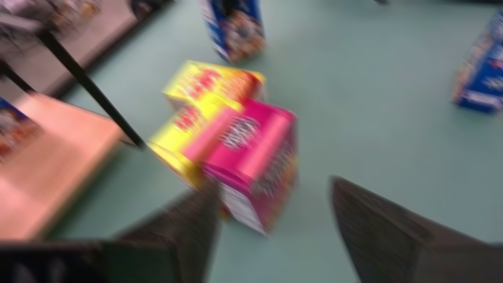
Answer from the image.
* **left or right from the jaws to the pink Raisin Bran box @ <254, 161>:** left
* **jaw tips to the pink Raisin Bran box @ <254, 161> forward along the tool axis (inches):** 2.5
